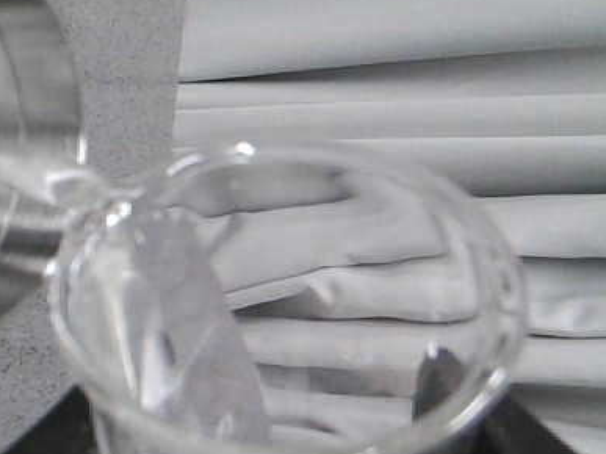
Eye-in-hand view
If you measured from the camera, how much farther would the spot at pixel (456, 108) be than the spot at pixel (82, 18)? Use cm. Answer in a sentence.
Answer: Measured from the camera, the spot at pixel (456, 108) sits behind the spot at pixel (82, 18) by 8.0cm.
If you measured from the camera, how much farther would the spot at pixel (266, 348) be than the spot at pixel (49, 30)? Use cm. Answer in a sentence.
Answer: Measured from the camera, the spot at pixel (266, 348) sits behind the spot at pixel (49, 30) by 2.4cm.
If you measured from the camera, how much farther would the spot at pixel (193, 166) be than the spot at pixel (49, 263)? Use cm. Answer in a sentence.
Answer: Measured from the camera, the spot at pixel (193, 166) sits behind the spot at pixel (49, 263) by 4.1cm.
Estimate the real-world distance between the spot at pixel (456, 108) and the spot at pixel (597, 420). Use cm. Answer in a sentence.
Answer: The 3D distance between the spot at pixel (456, 108) and the spot at pixel (597, 420) comes to 22.8cm.
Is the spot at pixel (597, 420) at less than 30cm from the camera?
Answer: No.
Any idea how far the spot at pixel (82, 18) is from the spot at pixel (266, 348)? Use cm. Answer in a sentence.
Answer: The segment joining the spot at pixel (82, 18) and the spot at pixel (266, 348) has a length of 39.5cm.
